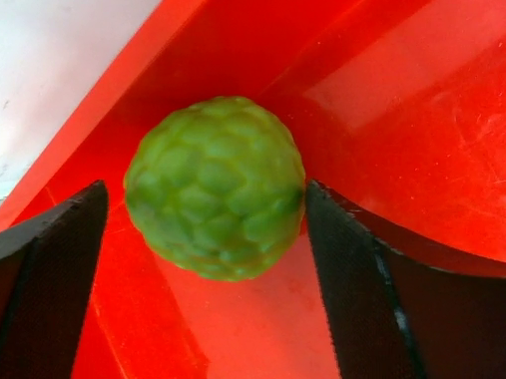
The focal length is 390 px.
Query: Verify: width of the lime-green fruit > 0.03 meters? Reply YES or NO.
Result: YES
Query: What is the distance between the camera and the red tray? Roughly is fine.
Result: 0.15 meters
